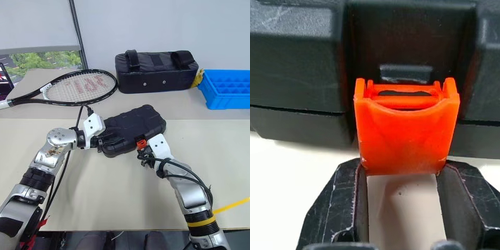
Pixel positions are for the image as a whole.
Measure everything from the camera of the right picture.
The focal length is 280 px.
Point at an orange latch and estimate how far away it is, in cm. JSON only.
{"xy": [405, 130], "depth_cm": 8.1}
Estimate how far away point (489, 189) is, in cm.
7.6
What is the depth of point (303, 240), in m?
0.061
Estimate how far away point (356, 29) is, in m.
0.076
